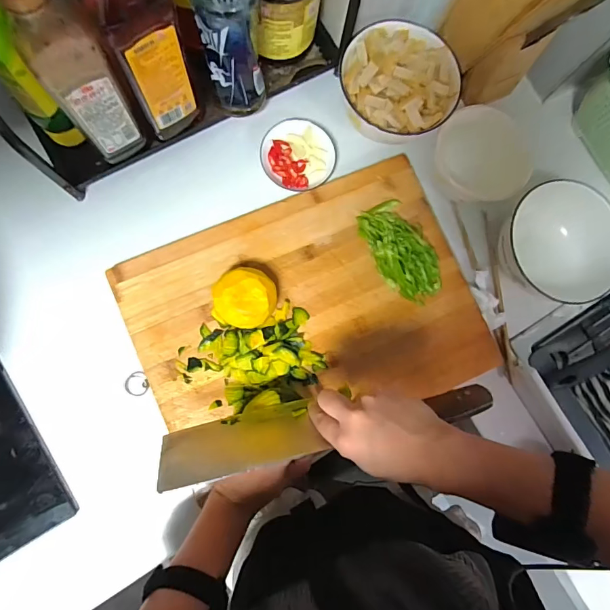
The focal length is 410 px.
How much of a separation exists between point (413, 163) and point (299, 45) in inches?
8.32

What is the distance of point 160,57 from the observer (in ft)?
1.29

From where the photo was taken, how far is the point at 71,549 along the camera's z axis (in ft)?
1.79

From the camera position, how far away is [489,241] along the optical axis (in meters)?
0.57

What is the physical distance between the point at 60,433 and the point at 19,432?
13.0cm

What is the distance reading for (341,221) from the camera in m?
0.52

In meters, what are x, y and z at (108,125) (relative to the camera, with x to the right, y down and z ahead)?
(-0.210, -0.192, 0.433)

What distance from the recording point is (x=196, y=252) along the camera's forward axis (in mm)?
505

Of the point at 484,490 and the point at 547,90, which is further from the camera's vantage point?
the point at 547,90

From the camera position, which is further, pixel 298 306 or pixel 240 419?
pixel 298 306

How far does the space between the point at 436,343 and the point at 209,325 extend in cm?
28.6

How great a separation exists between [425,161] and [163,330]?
1.347 feet

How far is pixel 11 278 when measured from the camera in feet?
1.69

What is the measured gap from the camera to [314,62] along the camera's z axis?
547 mm

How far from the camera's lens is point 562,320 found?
0.57m

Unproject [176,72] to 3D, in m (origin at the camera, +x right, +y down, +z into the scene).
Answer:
(-0.135, -0.244, 0.426)

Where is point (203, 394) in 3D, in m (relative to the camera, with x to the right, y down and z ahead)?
(-0.121, 0.107, 0.484)

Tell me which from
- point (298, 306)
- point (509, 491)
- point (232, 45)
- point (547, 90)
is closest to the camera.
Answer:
point (509, 491)

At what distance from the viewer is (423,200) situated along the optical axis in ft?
1.76

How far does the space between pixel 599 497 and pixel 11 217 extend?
2.176ft

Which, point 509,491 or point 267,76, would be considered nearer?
point 509,491

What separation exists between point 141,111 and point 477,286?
465 millimetres

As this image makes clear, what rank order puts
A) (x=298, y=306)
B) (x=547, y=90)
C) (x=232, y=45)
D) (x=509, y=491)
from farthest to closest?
(x=547, y=90), (x=298, y=306), (x=232, y=45), (x=509, y=491)
